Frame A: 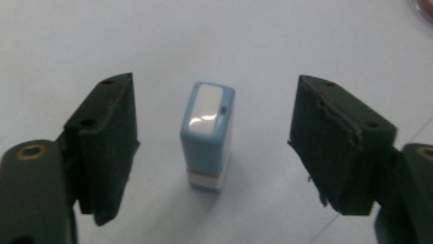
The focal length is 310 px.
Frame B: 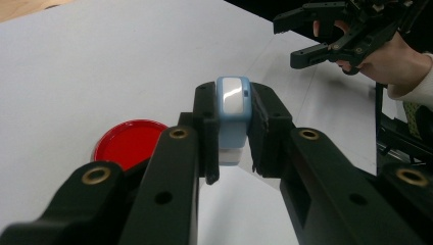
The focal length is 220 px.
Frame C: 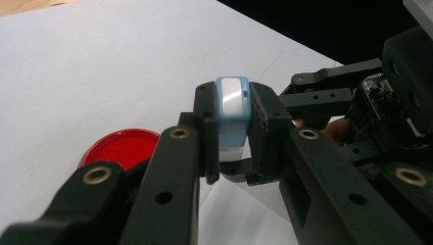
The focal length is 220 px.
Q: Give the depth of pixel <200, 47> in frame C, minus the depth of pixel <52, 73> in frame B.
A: 9.7 centimetres
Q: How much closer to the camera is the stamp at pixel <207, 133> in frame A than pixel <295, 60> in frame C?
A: 30.0 centimetres
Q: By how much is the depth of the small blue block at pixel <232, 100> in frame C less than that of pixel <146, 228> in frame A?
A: 3.1 centimetres
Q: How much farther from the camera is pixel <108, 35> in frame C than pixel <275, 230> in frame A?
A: 16.8 centimetres
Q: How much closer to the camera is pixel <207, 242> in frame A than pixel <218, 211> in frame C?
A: 4.9 centimetres
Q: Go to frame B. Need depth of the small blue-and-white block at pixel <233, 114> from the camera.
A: 10.1 centimetres
